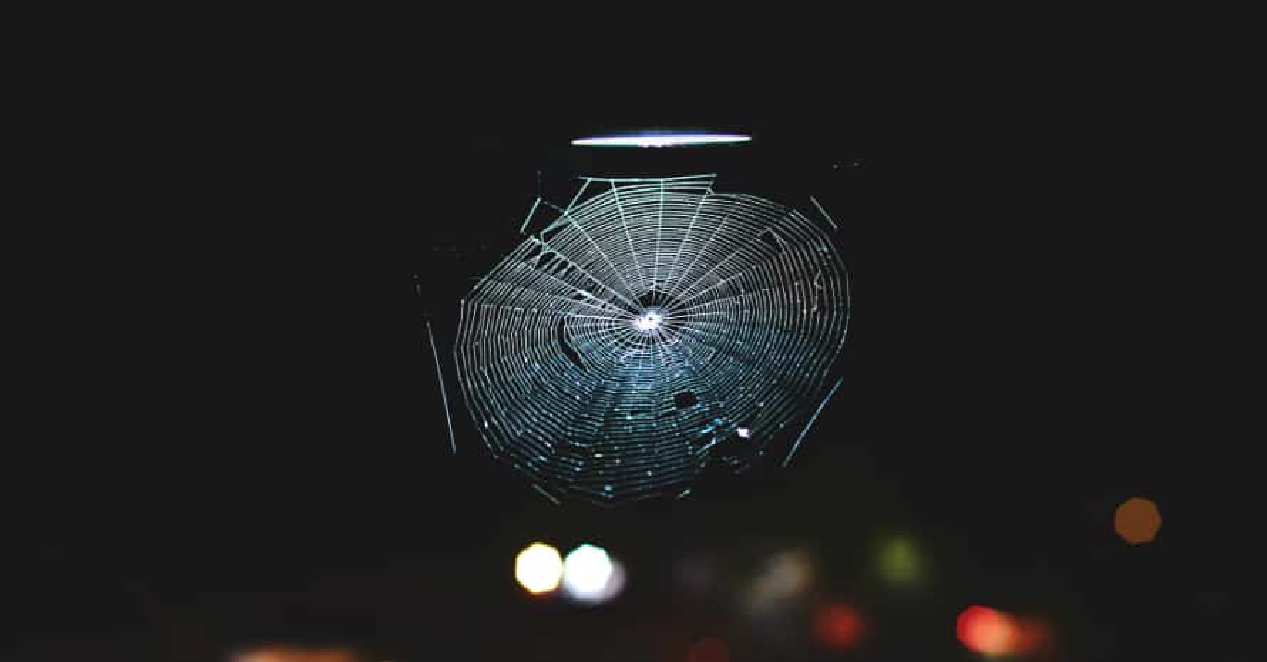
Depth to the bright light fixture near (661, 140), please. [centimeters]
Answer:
The camera depth at the bright light fixture near (661, 140) is 53.9cm.
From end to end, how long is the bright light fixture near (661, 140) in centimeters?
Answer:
From one end to the other, the bright light fixture near (661, 140) is roughly 11.7cm.
